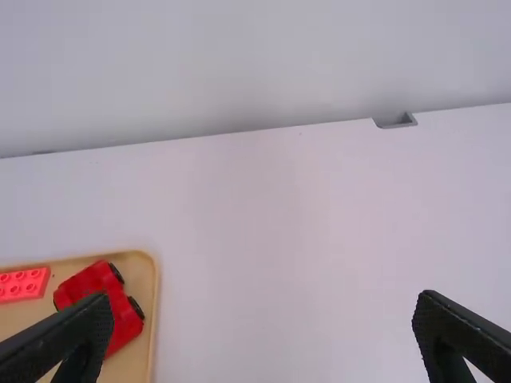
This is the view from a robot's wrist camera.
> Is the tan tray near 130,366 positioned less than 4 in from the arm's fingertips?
No.
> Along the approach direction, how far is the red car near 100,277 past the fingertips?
17.4 cm.
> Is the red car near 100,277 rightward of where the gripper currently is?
No.
